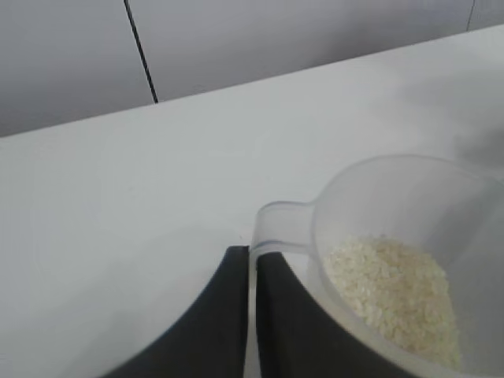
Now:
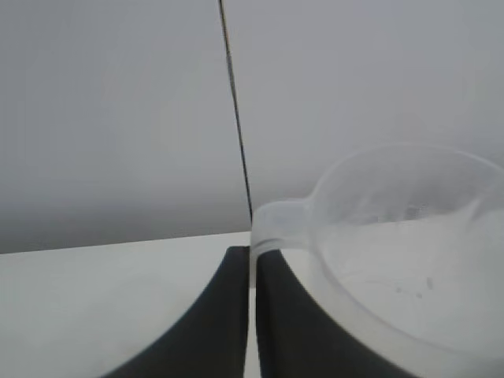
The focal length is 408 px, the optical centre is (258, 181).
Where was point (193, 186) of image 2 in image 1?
[64, 52]
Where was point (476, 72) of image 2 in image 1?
out of view
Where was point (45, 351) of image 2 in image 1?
out of view
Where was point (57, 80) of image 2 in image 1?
out of view
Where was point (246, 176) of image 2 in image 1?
[135, 32]
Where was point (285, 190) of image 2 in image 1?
[188, 48]
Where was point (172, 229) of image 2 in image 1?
[50, 118]
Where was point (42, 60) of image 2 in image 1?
out of view
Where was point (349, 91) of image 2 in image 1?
out of view
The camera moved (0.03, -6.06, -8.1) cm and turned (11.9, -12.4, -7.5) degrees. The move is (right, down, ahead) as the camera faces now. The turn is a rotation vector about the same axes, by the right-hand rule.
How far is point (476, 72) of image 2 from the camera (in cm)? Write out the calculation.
Same point in image 1: out of view, so can't triangulate
Depth ≈ 45.2 cm
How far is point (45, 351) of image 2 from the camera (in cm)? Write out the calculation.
Same point in image 1: out of view, so can't triangulate
Depth ≈ 37.3 cm
